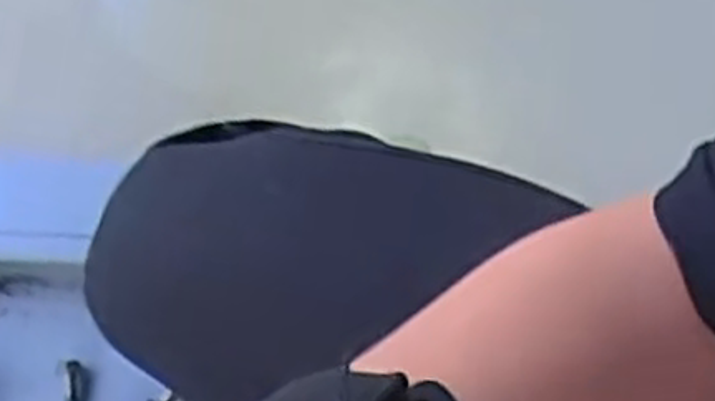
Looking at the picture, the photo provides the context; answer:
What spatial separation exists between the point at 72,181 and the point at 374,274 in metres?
0.260

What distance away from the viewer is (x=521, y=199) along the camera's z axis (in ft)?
1.809

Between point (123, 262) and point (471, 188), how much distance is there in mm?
161

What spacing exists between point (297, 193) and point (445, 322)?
236mm

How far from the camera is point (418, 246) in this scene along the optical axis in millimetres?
525

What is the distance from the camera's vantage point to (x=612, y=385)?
0.287 m

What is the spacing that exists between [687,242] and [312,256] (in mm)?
249

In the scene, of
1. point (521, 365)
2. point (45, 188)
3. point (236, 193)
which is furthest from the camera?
point (45, 188)

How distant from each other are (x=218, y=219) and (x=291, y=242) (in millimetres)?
34

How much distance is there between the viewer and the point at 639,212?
311 mm

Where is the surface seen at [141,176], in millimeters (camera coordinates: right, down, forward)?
(-99, -11, 553)

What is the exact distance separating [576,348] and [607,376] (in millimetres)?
11

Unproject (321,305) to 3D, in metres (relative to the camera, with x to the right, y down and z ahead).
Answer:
(-0.016, 0.047, 0.535)

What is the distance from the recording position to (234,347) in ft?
1.777

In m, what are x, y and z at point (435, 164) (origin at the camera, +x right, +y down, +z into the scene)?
(0.036, -0.016, 0.546)

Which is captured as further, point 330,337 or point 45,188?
point 45,188

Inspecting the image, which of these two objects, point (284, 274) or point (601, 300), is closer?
point (601, 300)

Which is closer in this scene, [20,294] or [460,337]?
[460,337]

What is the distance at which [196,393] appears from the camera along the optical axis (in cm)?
55.0

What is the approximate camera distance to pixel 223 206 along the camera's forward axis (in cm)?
52.6

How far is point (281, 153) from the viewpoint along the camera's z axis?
53.3 centimetres

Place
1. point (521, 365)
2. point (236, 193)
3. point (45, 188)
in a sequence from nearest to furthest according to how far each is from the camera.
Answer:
point (521, 365) < point (236, 193) < point (45, 188)

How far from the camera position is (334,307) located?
1.759ft
